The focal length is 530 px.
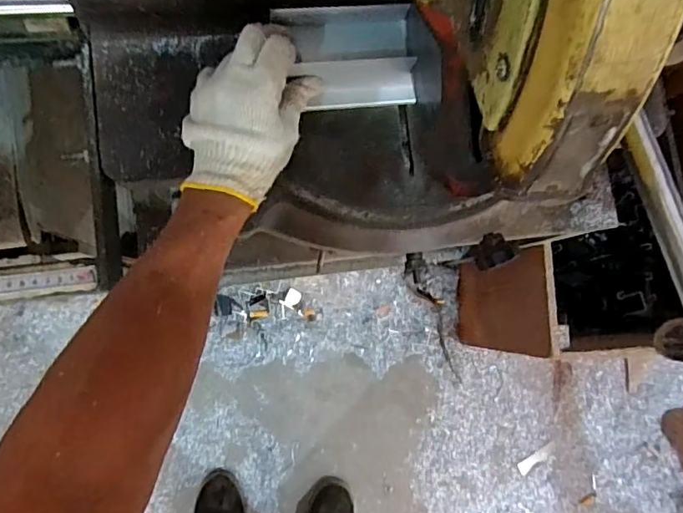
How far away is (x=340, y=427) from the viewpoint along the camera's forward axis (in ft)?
3.84

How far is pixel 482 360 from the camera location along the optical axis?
1216 mm

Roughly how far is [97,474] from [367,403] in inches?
37.77

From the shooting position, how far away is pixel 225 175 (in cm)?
42.4

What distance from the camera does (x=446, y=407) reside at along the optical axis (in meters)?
1.20

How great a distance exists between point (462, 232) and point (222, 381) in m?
0.77

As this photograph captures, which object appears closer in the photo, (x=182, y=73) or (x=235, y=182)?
(x=235, y=182)

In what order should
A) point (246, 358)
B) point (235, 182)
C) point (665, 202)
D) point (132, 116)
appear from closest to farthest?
1. point (665, 202)
2. point (235, 182)
3. point (132, 116)
4. point (246, 358)

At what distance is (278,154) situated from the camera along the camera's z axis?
0.44 meters

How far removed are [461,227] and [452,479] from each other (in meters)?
0.86

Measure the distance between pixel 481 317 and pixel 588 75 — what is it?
0.93m

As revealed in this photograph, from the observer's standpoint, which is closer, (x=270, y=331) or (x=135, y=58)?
(x=135, y=58)

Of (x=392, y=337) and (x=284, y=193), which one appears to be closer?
(x=284, y=193)

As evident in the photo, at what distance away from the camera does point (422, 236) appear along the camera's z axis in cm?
51.3

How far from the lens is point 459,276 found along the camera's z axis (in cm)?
116.8

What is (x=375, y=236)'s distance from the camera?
514 mm

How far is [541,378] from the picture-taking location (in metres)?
1.24

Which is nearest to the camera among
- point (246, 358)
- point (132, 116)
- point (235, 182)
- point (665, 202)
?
point (665, 202)

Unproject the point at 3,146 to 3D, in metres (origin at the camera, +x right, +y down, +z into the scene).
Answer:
(-0.349, -0.113, 0.551)

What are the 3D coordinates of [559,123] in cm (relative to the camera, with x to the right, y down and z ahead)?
(9.4, -5.8, 23.0)

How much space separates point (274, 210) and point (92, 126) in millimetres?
179

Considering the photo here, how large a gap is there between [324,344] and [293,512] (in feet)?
1.17

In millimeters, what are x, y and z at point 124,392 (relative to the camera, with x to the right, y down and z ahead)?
(-119, 75, 295)
